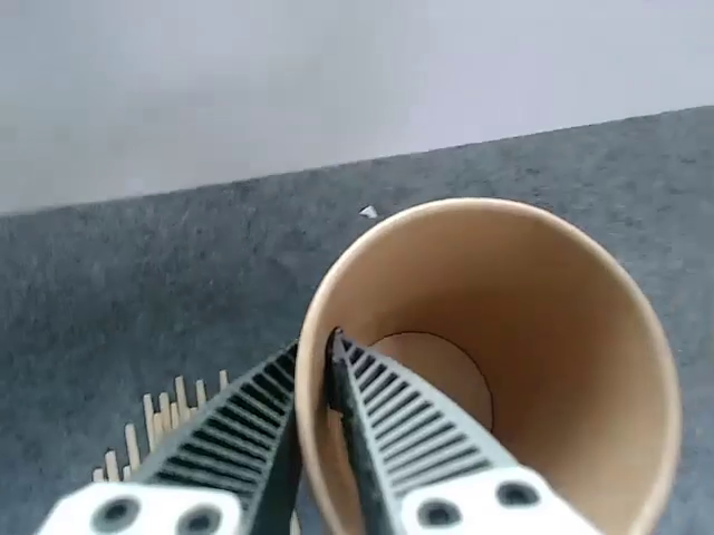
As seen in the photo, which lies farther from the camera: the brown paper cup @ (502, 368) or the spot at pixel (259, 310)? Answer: The spot at pixel (259, 310)
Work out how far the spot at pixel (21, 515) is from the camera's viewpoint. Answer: 30.1 centimeters
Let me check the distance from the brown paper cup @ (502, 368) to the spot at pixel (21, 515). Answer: 29.9 centimeters
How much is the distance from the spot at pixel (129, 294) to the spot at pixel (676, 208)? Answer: 41.9 centimeters
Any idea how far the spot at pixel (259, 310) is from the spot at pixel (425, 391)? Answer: 27.7 centimeters
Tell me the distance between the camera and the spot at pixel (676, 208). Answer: 39.6 centimeters
